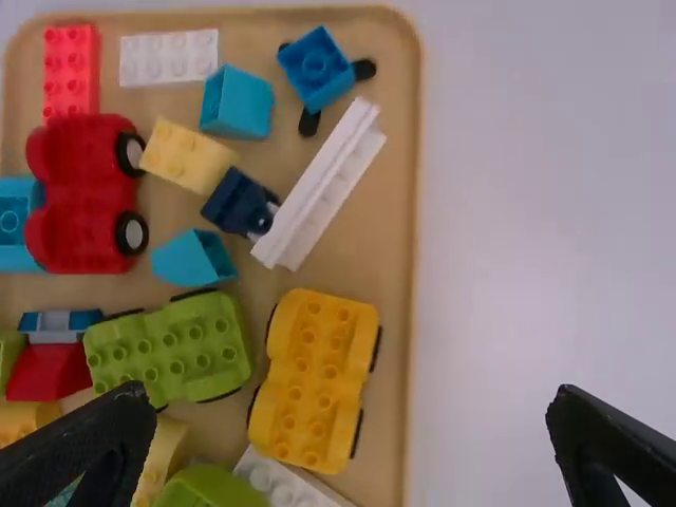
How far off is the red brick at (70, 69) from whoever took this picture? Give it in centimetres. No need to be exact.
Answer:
About 26 centimetres.
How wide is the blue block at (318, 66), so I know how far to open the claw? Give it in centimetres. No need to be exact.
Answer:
I'd put it at 3 centimetres.
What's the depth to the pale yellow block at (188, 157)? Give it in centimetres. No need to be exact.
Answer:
The depth is 24 centimetres.
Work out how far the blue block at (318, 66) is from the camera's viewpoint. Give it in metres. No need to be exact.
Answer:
Maybe 0.23 metres.
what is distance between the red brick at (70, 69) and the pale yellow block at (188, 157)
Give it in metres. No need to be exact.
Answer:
Estimated: 0.11 metres.
